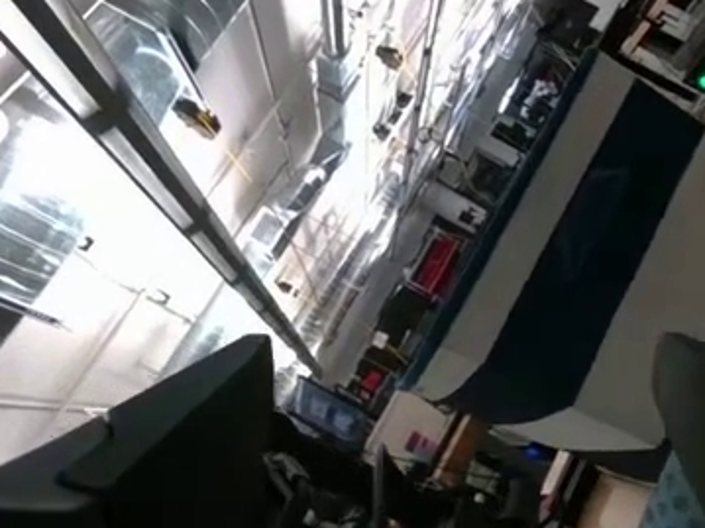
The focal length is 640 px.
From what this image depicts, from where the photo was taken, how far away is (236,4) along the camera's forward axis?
3.269 m

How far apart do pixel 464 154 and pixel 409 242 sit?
903 mm

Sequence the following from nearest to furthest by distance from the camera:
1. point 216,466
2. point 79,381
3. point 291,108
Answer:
1. point 216,466
2. point 79,381
3. point 291,108

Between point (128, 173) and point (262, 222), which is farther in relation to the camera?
point (262, 222)

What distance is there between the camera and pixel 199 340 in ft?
18.691

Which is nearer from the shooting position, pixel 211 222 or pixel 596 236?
pixel 596 236

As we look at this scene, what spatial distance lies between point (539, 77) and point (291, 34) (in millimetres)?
2016

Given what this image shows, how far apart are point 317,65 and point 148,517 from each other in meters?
5.401

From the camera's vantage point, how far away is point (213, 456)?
0.083 meters

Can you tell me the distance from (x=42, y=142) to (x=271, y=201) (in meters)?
3.005

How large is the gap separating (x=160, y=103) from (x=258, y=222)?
2530 mm

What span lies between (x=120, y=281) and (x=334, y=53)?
2.285 meters

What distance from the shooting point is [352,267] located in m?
5.701

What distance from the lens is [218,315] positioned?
5.745 metres

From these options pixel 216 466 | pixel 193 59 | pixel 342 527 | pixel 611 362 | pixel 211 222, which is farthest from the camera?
pixel 211 222

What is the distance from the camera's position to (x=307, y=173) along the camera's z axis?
5.729 m

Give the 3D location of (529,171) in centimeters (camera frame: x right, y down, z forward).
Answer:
(12.3, -6.4, 43.3)

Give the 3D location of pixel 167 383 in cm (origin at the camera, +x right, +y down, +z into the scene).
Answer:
(-2.4, 1.6, 8.7)

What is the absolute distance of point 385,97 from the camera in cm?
558.4

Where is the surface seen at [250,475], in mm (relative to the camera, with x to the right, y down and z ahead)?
(-15, 31, 97)

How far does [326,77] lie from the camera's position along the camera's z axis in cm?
526.4

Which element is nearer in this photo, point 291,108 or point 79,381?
point 79,381

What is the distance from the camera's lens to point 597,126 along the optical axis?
1.435ft
